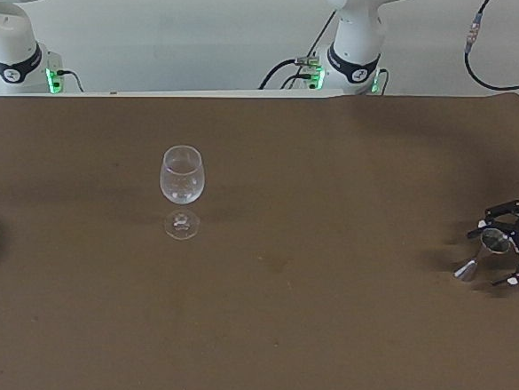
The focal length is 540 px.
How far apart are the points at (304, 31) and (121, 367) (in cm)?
139.1
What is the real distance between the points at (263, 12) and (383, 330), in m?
1.219
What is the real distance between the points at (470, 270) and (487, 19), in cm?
126.3
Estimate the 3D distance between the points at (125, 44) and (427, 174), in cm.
114.1
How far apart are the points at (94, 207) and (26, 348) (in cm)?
29.8
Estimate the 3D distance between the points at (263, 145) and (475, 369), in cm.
57.3
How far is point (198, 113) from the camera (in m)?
1.218
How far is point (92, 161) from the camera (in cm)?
113.5
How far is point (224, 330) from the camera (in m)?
0.922
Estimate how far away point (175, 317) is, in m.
0.932
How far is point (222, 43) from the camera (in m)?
1.903
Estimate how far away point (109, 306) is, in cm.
94.3
